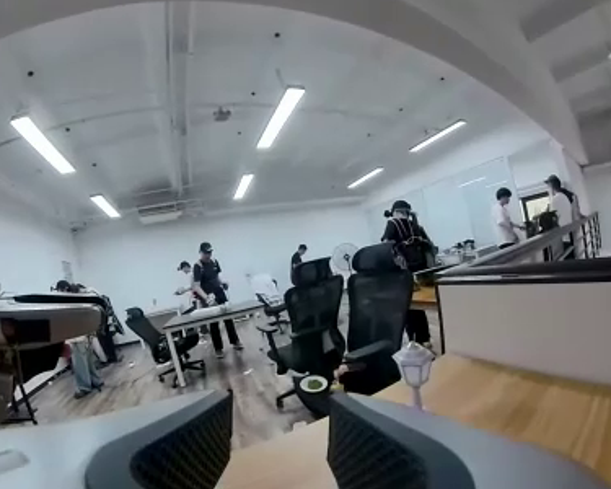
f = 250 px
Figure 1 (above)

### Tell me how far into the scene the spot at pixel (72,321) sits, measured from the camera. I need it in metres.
roughly 0.15 m

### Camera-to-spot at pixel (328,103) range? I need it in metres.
roughly 4.09 m

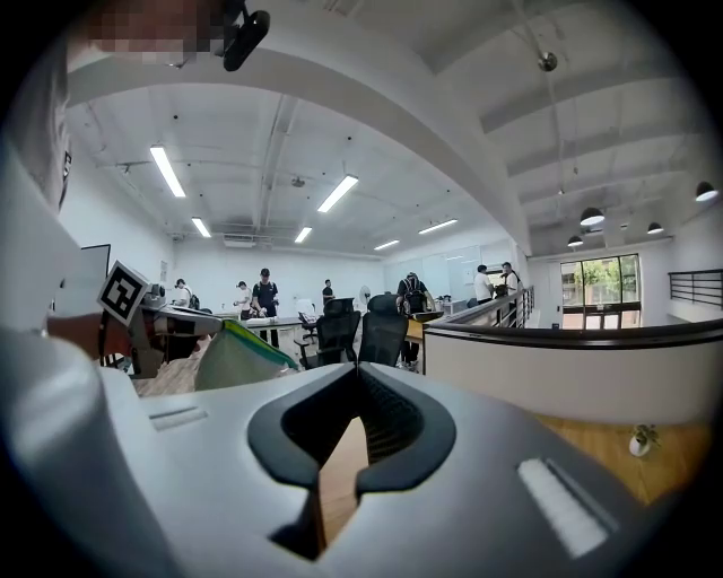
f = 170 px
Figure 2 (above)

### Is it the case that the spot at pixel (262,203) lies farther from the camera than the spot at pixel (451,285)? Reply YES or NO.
NO

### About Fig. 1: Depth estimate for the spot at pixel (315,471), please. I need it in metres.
roughly 0.35 m

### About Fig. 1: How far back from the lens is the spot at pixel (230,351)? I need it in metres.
roughly 3.58 m

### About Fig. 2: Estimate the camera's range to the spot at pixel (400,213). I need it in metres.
roughly 5.33 m

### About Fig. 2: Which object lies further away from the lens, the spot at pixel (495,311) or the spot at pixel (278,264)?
the spot at pixel (278,264)

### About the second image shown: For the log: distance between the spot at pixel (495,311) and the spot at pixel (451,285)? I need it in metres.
roughly 4.12 m

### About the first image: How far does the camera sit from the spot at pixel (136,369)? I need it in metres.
roughly 3.11 m

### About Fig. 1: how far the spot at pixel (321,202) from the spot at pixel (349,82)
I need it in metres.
roughly 3.25 m

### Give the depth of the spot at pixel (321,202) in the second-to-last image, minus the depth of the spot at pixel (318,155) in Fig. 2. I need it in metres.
3.85 m

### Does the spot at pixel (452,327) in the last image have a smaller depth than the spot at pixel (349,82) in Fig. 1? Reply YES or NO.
YES

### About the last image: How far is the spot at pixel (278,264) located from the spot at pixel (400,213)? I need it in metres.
roughly 4.38 m

